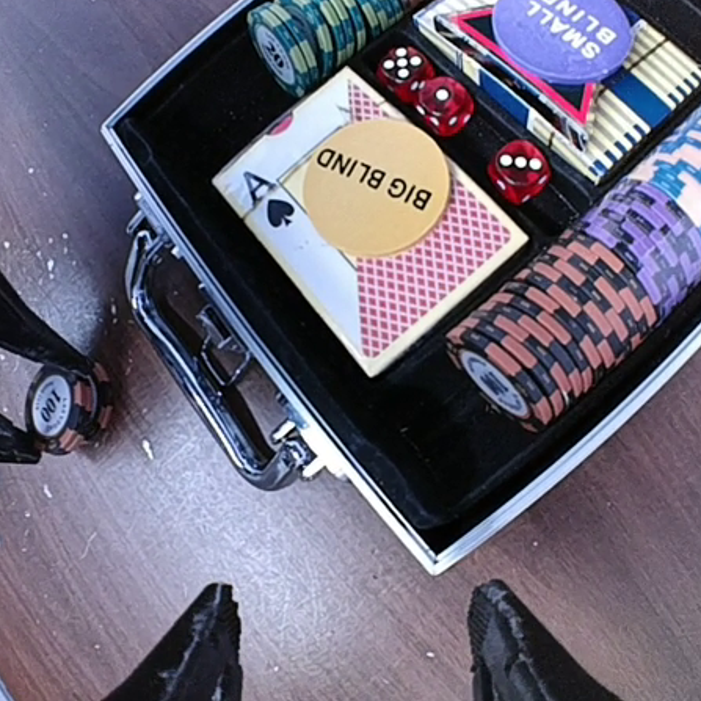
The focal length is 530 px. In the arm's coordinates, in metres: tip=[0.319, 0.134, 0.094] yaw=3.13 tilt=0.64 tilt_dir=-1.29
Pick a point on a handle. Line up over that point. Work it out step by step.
Handle: pixel (267, 464)
Where the gripper would land: (394, 550)
Offset right in the image ~ -0.048 m
Offset up in the image ~ 0.023 m
Image right, in the arm's axes = (cos(yaw), sin(yaw)) = (cos(3.13), sin(3.13)) = (-1.000, 0.012)
Image up, in the arm's axes = (-sin(yaw), cos(yaw)) = (-0.012, -1.000)
Move = offset right * image right + offset up * image up = -0.048 * (-1.000, 0.012) + 0.023 * (-0.012, -1.000) = (0.048, -0.024) m
New position = tip + move = (0.319, 0.134) + (0.048, -0.024) = (0.367, 0.110) m
Distance to move = sqrt(0.048**2 + (-0.024)**2) = 0.054 m
Lined up before the move (within 0.02 m)? 0.054 >= 0.02, so no
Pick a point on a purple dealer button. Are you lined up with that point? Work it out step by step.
Purple dealer button: pixel (563, 29)
Where the gripper would land: (394, 550)
Offset right in the image ~ 0.063 m
Offset up in the image ~ 0.156 m
Image right, in the arm's axes = (cos(yaw), sin(yaw)) = (cos(3.13), sin(3.13)) = (-1.000, 0.012)
Image up, in the arm's axes = (-sin(yaw), cos(yaw)) = (-0.012, -1.000)
Move = offset right * image right + offset up * image up = 0.063 * (-1.000, 0.012) + 0.156 * (-0.012, -1.000) = (-0.065, -0.155) m
New position = tip + move = (0.319, 0.134) + (-0.065, -0.155) = (0.254, -0.021) m
Distance to move = sqrt((-0.065)**2 + (-0.155)**2) = 0.168 m
Lined up (within 0.02 m)? 0.168 >= 0.02, so no
